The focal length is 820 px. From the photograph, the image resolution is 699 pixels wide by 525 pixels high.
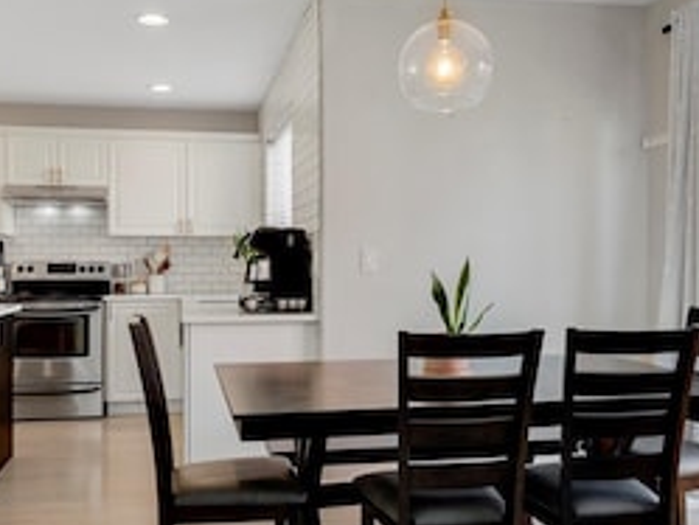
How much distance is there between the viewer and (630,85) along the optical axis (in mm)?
4260

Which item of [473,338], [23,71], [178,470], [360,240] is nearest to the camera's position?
[473,338]

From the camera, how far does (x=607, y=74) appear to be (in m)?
4.24

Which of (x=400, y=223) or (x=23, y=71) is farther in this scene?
(x=23, y=71)

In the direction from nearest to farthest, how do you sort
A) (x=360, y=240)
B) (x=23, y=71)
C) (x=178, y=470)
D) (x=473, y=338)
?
1. (x=473, y=338)
2. (x=178, y=470)
3. (x=360, y=240)
4. (x=23, y=71)

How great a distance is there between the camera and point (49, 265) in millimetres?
6579

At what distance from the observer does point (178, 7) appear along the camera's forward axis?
163 inches

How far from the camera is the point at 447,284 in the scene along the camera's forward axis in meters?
4.05

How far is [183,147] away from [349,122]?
3.06 metres

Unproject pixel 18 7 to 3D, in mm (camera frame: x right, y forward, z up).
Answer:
(-1699, 4127, 1305)

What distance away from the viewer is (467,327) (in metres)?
3.98

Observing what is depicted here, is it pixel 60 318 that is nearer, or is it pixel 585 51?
pixel 585 51

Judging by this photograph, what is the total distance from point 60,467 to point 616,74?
367 cm

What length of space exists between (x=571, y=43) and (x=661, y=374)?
7.86 feet

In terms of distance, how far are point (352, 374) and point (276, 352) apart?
4.30 ft

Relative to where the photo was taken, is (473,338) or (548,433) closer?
(473,338)

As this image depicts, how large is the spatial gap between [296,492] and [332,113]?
2.04 metres

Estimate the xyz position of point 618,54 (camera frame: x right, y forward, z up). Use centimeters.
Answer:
(138, 425, 107)

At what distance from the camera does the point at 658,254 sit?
4196mm

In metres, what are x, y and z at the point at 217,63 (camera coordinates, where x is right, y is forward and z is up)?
(-0.86, 5.26, 1.29)

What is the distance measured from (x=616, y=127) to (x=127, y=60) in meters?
3.01

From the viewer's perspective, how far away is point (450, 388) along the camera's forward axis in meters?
2.09

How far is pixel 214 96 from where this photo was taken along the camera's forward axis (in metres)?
6.29
